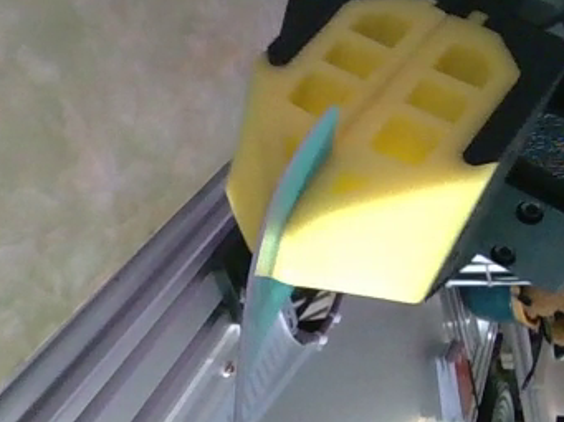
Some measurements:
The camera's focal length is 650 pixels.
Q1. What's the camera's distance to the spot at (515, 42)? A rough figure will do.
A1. 14 centimetres.

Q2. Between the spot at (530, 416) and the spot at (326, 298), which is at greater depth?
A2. The spot at (530, 416) sits farther back.

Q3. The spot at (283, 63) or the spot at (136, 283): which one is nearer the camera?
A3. The spot at (283, 63) is closer to the camera.

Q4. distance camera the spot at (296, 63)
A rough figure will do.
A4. Somewhere near 13 centimetres.

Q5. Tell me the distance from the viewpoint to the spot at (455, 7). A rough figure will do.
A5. It's about 14 centimetres away.

